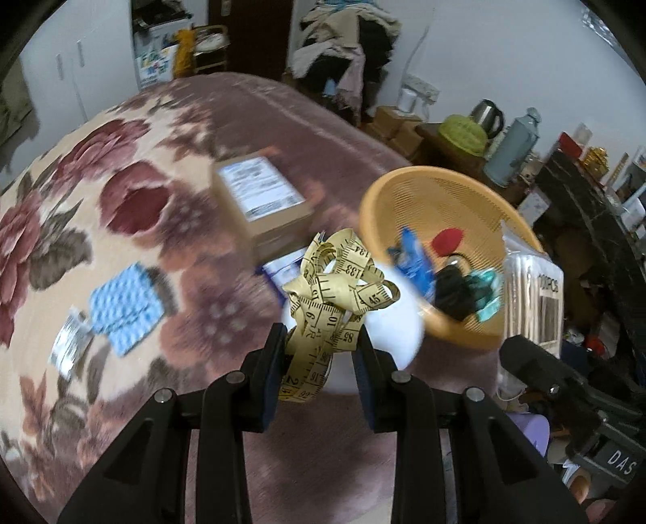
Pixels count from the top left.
Question: Which sits in front relative to the camera, the surface at 534,310 or the surface at 333,61?
Answer: For the surface at 534,310 versus the surface at 333,61, closer to the camera is the surface at 534,310.

Question: The surface at 386,256 — depth, in inches?
Answer: In camera coordinates, the surface at 386,256 has a depth of 9.3 inches.

Question: Tell me the distance from the camera to the surface at 498,124. (Unit: inches)
Answer: By my estimate, the surface at 498,124 is 33.8 inches from the camera.

Question: How far from the camera would you say the surface at 477,286 is, in inches?
Answer: In camera coordinates, the surface at 477,286 has a depth of 11.3 inches.

Question: What is the depth value of the surface at 209,225, in inches?
Answer: The distance from the camera to the surface at 209,225 is 14.4 inches.

Question: How far from the camera would you say the surface at 305,146 is, in inches?
Answer: Along the camera's viewing axis, the surface at 305,146 is 18.7 inches out.

